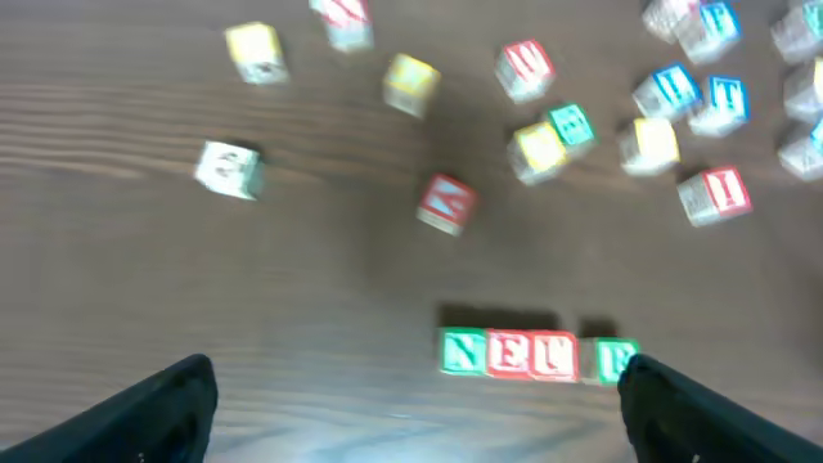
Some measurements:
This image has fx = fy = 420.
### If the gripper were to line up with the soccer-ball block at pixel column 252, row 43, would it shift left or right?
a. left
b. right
a. left

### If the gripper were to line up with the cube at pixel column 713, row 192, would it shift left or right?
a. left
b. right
b. right

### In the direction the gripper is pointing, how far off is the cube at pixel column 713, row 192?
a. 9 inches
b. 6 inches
a. 9 inches

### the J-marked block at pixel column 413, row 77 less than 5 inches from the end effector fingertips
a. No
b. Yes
a. No

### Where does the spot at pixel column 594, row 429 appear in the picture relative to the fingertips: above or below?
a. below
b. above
a. below

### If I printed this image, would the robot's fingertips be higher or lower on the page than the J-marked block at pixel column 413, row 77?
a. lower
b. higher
a. lower

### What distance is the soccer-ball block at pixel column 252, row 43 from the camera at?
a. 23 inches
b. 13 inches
b. 13 inches

